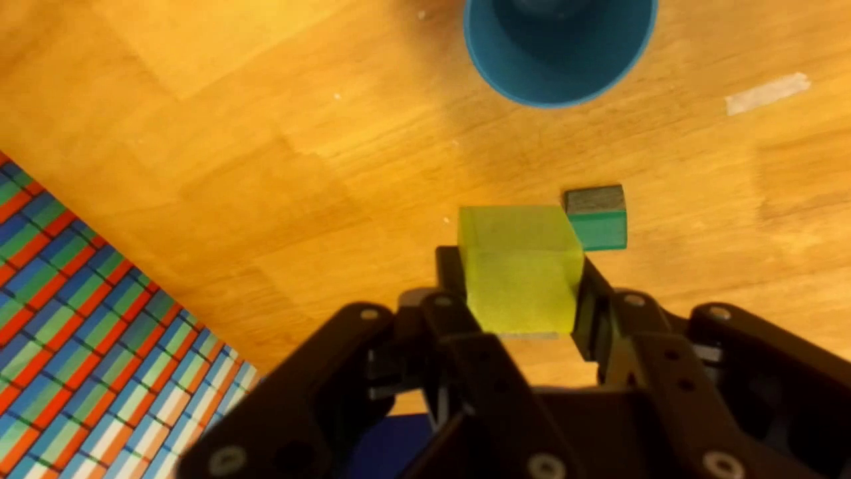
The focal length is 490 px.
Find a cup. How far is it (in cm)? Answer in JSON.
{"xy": [558, 92], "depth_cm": 22.6}
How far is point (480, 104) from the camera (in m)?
0.325
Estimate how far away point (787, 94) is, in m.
0.283
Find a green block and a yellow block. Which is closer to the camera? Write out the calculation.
Green block: at (601, 229), depth ≈ 33.3 cm
Yellow block: at (522, 272), depth ≈ 14.5 cm
Comparison: 14.5 < 33.3
Closer to the camera: yellow block
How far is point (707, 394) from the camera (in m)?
0.086
